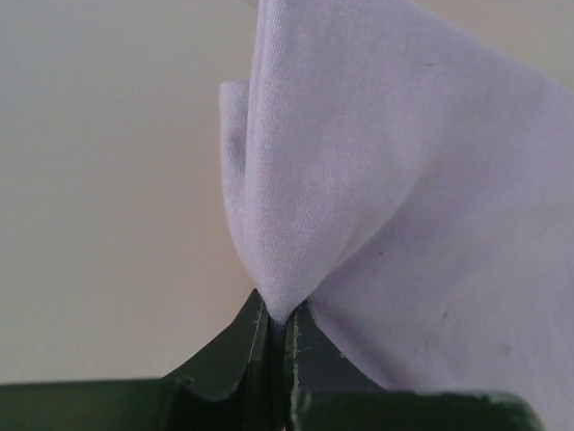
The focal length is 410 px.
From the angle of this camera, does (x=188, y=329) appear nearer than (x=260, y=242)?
No

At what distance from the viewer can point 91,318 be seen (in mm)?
332

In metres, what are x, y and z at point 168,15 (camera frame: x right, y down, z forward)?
(-0.095, -0.161, 0.333)

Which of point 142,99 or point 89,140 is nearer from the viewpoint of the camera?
point 89,140

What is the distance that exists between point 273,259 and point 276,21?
0.075m

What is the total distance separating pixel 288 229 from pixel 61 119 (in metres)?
0.241

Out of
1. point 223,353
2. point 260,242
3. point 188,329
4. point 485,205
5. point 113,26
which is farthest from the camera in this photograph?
point 188,329

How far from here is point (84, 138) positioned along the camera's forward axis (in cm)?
30.7

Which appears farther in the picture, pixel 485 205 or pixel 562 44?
pixel 562 44

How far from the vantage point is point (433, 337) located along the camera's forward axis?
17.6 cm

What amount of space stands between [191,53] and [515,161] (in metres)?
0.276

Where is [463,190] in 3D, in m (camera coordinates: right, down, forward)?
(0.077, -0.011, 0.174)

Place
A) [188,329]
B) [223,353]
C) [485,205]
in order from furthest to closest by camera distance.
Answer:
[188,329] → [485,205] → [223,353]

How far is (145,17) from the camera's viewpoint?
0.321m

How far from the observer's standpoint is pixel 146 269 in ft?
1.171

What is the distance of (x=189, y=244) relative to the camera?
1.252ft

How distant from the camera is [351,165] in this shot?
0.462 ft

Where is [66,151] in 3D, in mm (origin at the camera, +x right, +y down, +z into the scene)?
(-159, -46, 300)

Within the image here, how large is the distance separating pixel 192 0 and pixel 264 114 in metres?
0.268

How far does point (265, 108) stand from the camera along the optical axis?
131 millimetres

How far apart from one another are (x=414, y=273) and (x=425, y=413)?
0.143m

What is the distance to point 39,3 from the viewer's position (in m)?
0.275

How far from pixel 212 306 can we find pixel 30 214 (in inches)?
7.28
